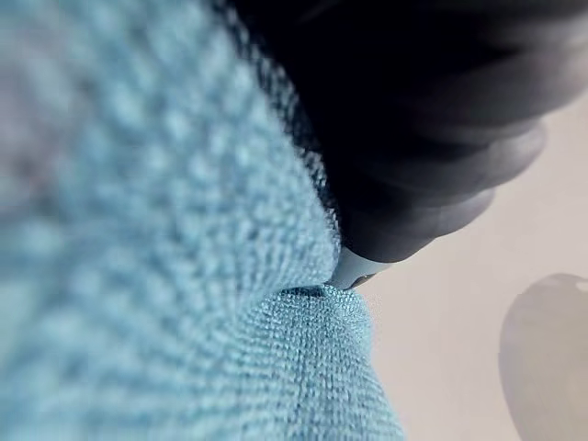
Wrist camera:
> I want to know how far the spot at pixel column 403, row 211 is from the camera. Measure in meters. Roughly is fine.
Around 0.08 meters.
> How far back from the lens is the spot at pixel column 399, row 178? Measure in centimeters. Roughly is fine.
It's about 7 centimeters away.
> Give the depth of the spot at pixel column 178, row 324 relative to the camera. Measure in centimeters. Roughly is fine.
Maybe 4 centimeters.
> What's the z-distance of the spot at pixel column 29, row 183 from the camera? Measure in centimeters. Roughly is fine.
Estimated at 3 centimeters.
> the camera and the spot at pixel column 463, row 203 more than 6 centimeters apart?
Yes
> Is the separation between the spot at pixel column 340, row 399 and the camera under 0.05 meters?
No
